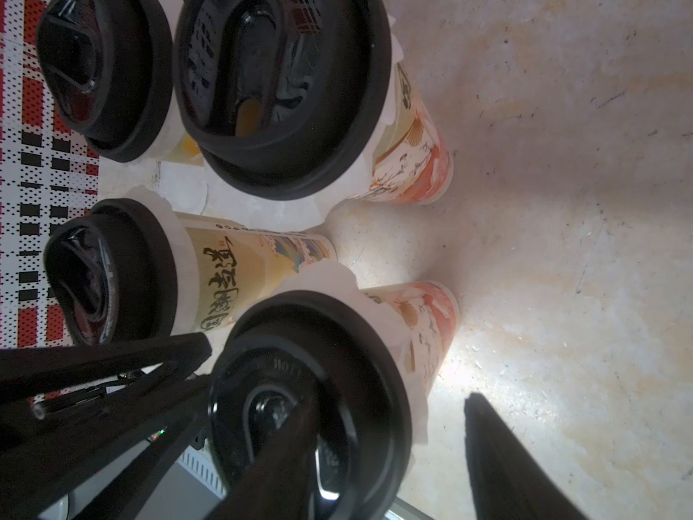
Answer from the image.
### Cutting away the image from the top down, is the cup at 150,271 gone before the black lid at 105,42?
No

### Sliding the camera sideways to get the black lid at 105,42 out of the shot quickest, which way should it move, right or left?
Right

### In image coordinates where y increases downward, which object has the smaller y value: the black lid at 105,42 or the cup at 150,271?
The black lid

### From the point of view of a person staring straight into this camera, is the cup at 150,271 toward their left or right?
Right

